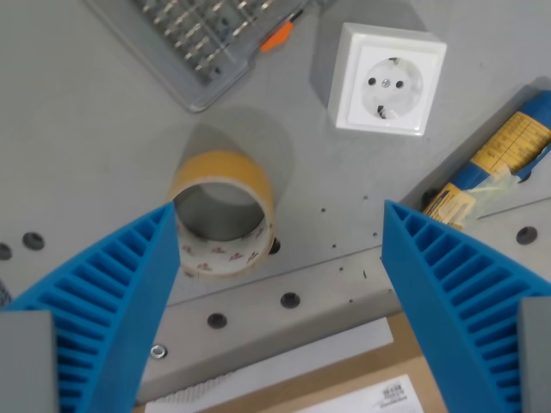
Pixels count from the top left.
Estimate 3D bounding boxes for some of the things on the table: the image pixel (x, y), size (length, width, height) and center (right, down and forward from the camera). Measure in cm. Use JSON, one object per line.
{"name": "white power socket", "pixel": [385, 79], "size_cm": [6.4, 6.3, 5.0], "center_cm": [7.2, -9.0, 36.0]}
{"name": "yellow tape roll", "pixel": [200, 256], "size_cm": [8.6, 7.4, 5.2], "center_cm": [-4.0, 0.4, 40.2]}

